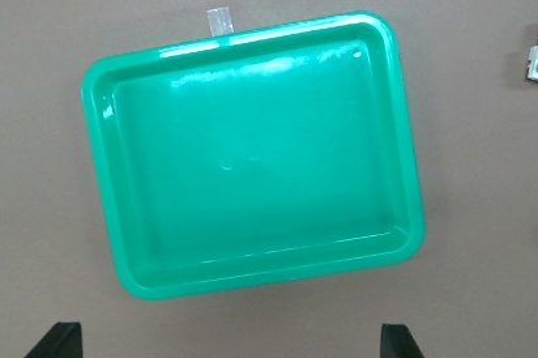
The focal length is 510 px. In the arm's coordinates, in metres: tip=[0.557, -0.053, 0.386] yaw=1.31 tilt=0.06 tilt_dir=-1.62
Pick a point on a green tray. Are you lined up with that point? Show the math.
Green tray: pixel (253, 157)
Going straight down, the gripper lands at: (277, 164)
Offset right in the image: about -0.026 m
Offset up in the image: about 0.009 m
Image right, in the arm's axes = (cos(yaw), sin(yaw)) = (cos(1.31), sin(1.31)) = (0.258, 0.966)
Image up, in the arm's axes = (-sin(yaw), cos(yaw)) = (-0.966, 0.258)
Move = offset right * image right + offset up * image up = -0.026 * (0.258, 0.966) + 0.009 * (-0.966, 0.258) = (-0.015, -0.023) m
New position = tip + move = (0.557, -0.053) + (-0.015, -0.023) = (0.542, -0.076) m
Distance to move = sqrt((-0.015)^2 + (-0.023)^2) = 0.027 m
Lined up (within 0.02 m)? 0.027 >= 0.02, so no
